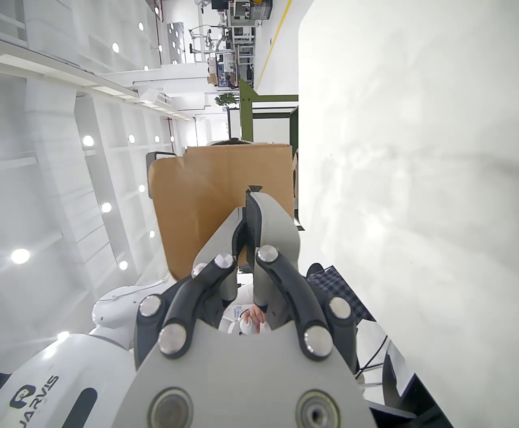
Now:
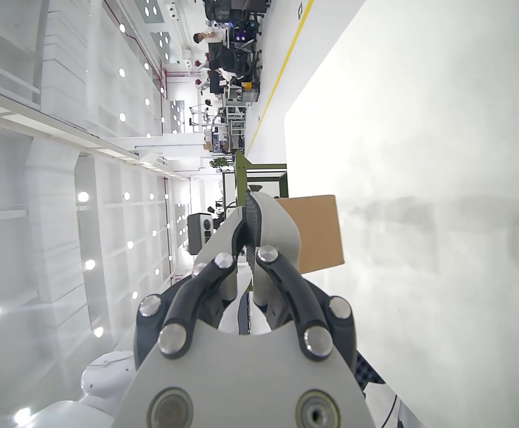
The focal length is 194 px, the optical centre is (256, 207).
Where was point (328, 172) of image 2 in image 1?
[349, 98]
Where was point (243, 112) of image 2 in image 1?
[252, 34]
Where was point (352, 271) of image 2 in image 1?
[364, 218]
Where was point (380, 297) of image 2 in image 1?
[393, 249]
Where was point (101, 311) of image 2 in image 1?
[124, 248]
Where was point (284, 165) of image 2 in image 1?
[296, 97]
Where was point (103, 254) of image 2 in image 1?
[117, 198]
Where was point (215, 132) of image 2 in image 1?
[219, 61]
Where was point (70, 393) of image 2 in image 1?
hidden
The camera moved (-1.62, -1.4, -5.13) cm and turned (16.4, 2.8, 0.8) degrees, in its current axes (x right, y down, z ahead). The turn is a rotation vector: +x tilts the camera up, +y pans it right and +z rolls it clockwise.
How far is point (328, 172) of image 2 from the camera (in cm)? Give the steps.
Same point in image 1: (349, 98)
Lens distortion: small
Corrected for the turn = (349, 98) rotated by (-16.4, -2.8, -0.8) degrees = (328, 163)
Parallax in y = 163 - 172 = -9 px, too small to triangulate
Depth ≈ 42.8 cm
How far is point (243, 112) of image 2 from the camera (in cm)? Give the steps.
Same point in image 1: (252, 34)
Lens distortion: too large to triangulate
Depth ≈ 493.7 cm
